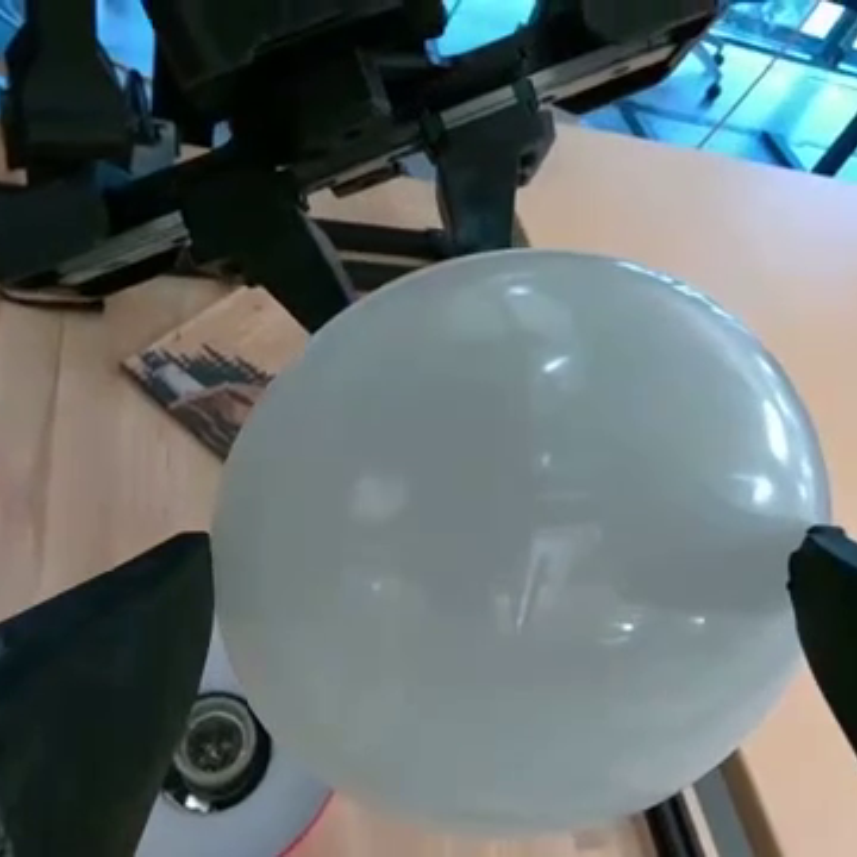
> I'm trying to aim at the lightbulb seen at (505, 620) — tell me the sideways and up/down shift.
To line the gripper up with the lightbulb seen at (505, 620), it should move 0.1 cm left and 0.8 cm down.
